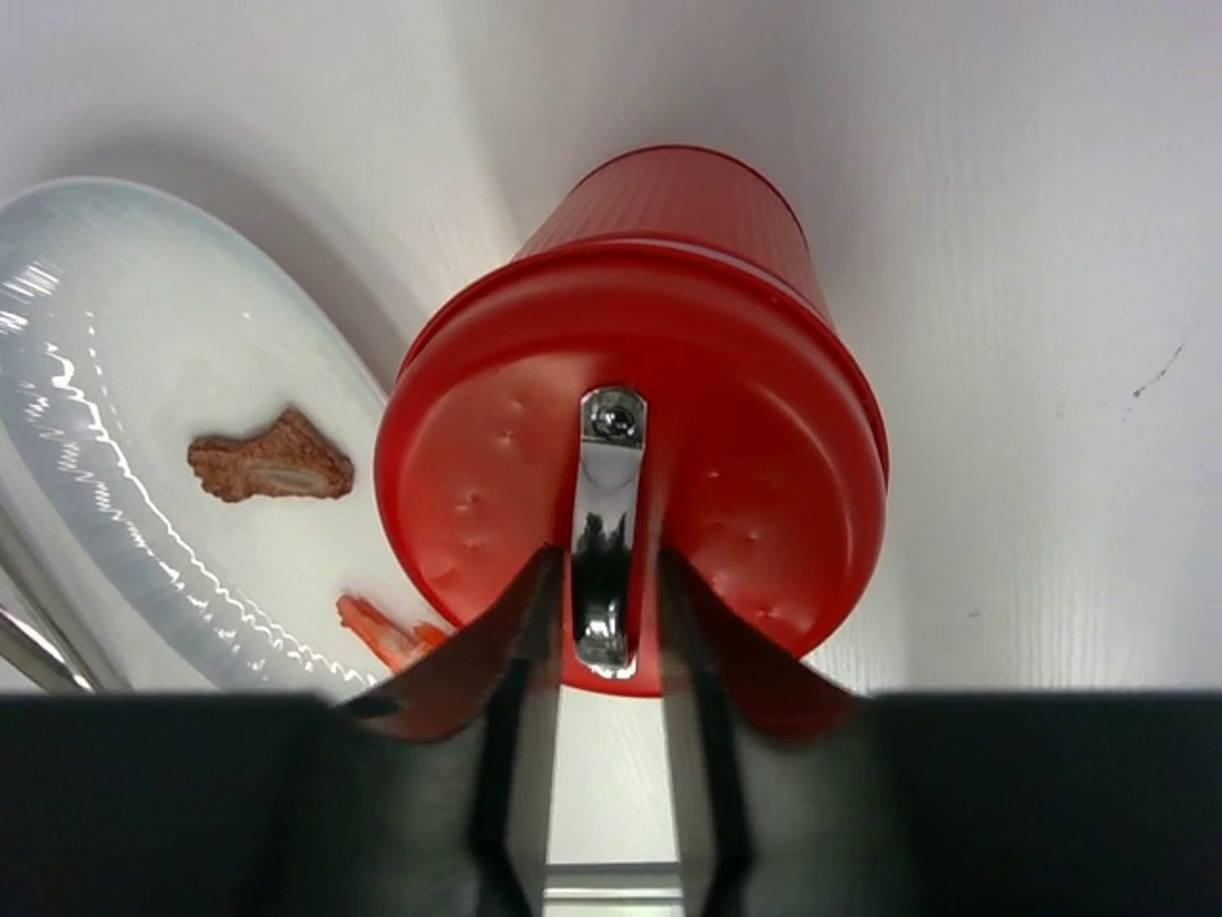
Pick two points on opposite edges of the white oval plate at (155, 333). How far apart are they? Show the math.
Actual size ≈ 21.3 cm
Opposite edges: (7, 207), (337, 596)
Size in pixels = sqrt((337 - 7)^2 + (596 - 207)^2) = 510 px
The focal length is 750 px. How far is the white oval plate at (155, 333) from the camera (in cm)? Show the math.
Depth = focal length * actual size / size in pixels = 750 * 21.3 / 510 = 31.3 cm
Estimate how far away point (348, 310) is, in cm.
31.2
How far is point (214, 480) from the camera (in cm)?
35.1
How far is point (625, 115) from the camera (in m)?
0.261
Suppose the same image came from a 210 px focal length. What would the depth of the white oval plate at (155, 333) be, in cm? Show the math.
Depth = focal length * actual size / size in pixels = 210 * 21.3 / 510 = 8.8 cm
